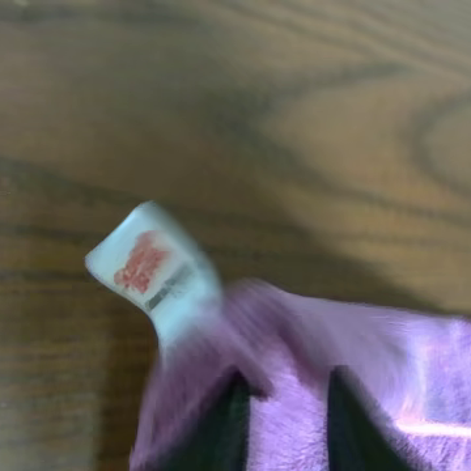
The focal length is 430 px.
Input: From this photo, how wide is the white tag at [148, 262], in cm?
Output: 3.9cm.
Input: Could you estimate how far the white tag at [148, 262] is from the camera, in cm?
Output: 14.0cm.
